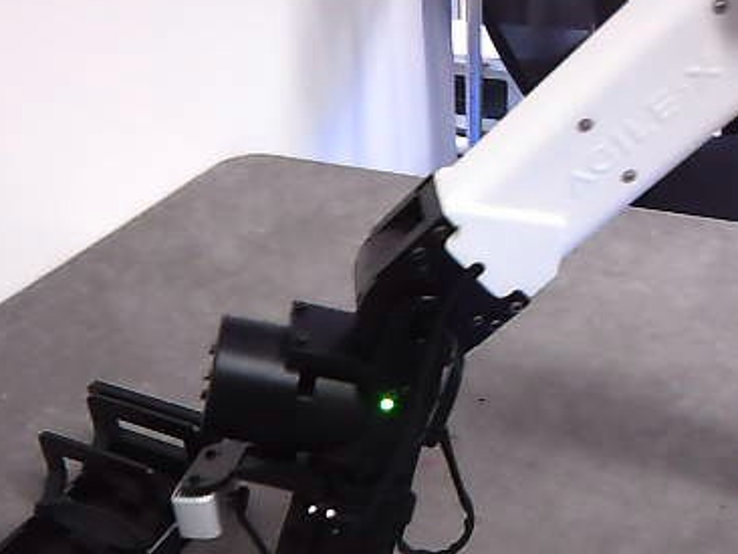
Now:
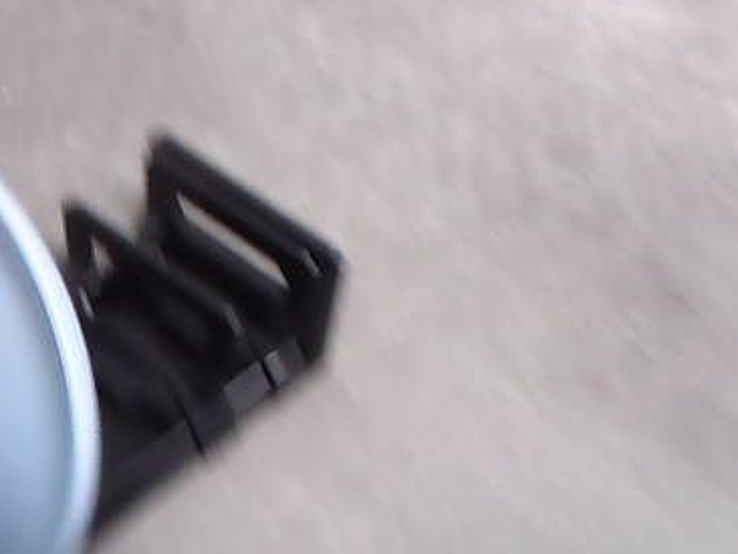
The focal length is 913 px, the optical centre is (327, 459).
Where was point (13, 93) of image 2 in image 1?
[8, 394]
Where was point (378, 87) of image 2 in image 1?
hidden
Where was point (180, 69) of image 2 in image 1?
[118, 350]
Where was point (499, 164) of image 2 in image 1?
hidden
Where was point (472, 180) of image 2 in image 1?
hidden
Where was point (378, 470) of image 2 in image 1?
hidden
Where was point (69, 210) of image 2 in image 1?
[43, 439]
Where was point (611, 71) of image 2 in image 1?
hidden
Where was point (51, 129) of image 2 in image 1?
[36, 408]
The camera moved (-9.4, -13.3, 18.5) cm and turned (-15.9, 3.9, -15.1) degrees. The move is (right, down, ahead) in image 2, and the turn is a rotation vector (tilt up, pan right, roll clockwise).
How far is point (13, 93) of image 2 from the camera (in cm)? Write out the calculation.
Match in image 1: (8, 394)
Lens distortion: small
Corrected for the turn = (8, 394) rotated by (15.9, -3.9, 15.1) degrees = (-24, 23)
Parallax in y = 23 - 93 = -70 px
Pixels from centre = 23 - 459 = -436 px
Depth = (focal length × move down - pixels from centre × move ahead) / parallax = (913 × (-13.3) - (-436) × 18.5) / (-70) = (-12142.9 - (-8066)) / (-70) = -4076.9 / (-70) = 58.2 cm
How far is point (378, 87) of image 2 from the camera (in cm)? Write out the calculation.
Match in image 1: hidden, so can't triangulate
Estimated depth ≈ 62.3 cm
